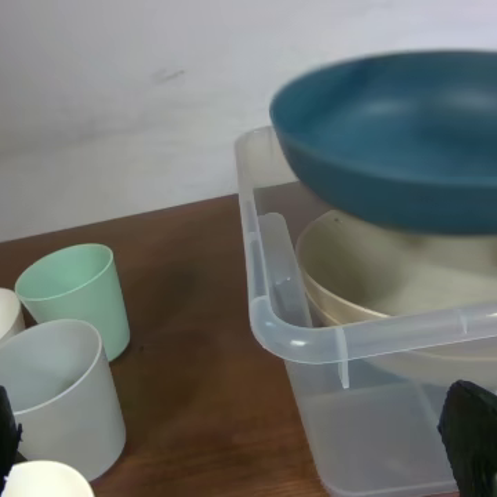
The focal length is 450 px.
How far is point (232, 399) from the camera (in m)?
0.315
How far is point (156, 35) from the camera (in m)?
0.525
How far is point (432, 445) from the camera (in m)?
0.210
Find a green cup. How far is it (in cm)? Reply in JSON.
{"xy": [61, 298], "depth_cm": 31.5}
